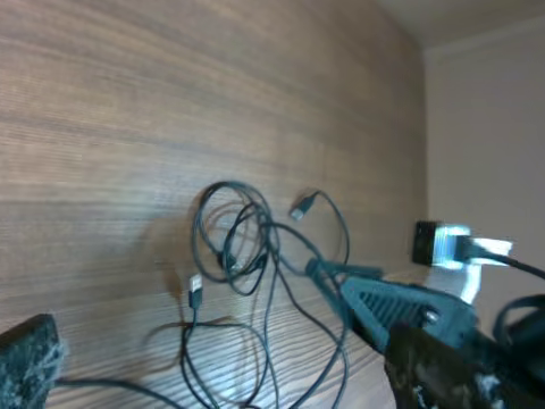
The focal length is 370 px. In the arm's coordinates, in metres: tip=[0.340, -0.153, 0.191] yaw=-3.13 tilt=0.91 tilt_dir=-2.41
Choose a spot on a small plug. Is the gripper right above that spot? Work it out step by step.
Small plug: pixel (301, 208)
Going straight down, the gripper lands at: (9, 273)
Offset right in the picture ≈ 0.341 m
Offset up in the picture ≈ 0.066 m
Picture right, in the arm's axes = (cos(yaw), sin(yaw)) = (cos(-3.13), sin(-3.13)) = (-1.000, -0.012)
Picture up, in the arm's axes = (-sin(yaw), cos(yaw)) = (0.012, -1.000)
Move = offset right × picture right + offset up × picture up = 0.341 × (-1.000, -0.012) + 0.066 × (0.012, -1.000) = (-0.340, -0.070) m
Goal = tip + move = (0.340, -0.153) + (-0.340, -0.070) = (0.000, -0.223) m
Distance to move = √((-0.340)² + (-0.070)²) = 0.347 m
Lined up (within 0.02 m)? 0.347 ≥ 0.02, so no
